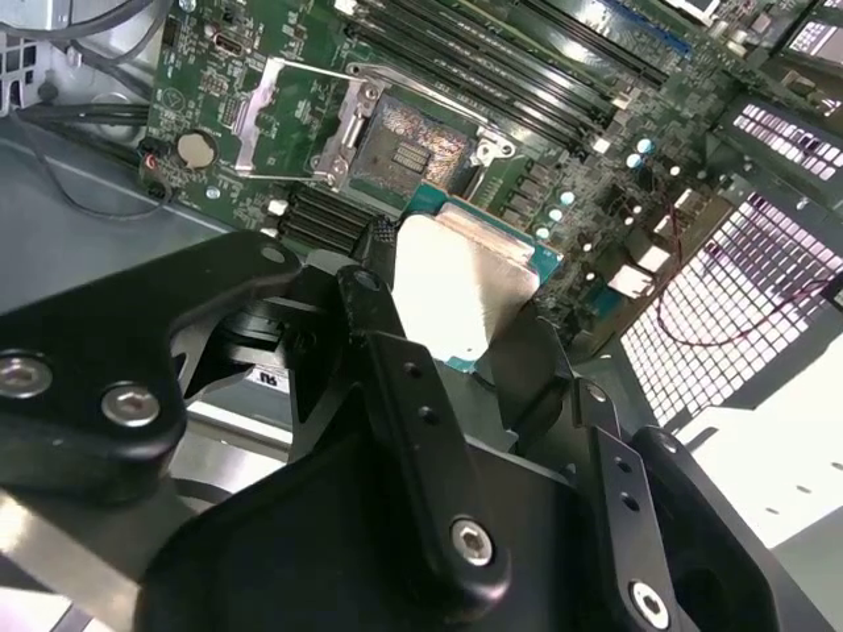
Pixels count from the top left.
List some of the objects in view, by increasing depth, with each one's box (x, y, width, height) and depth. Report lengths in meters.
black cable: [0, 0, 154, 41], 0.215 m
thin red wire: [656, 201, 176, 147], 0.219 m
black memory slot: [520, 0, 148, 87], 0.255 m
black memory slot: [356, 18, 228, 128], 0.266 m
black memory slot: [393, 0, 221, 125], 0.266 m
black cable: [70, 0, 104, 66], 0.283 m
green computer motherboard: [144, 0, 666, 333], 0.286 m
black cable: [51, 41, 100, 60], 0.296 m
black cable: [18, 104, 131, 22], 0.302 m
black cable: [33, 120, 107, 49], 0.317 m

